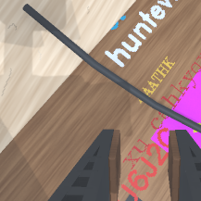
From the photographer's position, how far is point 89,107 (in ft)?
0.674

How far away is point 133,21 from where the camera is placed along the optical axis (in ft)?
0.723

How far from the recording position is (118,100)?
0.209m

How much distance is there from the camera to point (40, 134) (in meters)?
0.198

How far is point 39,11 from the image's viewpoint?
212 millimetres

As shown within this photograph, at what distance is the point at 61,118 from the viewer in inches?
7.95
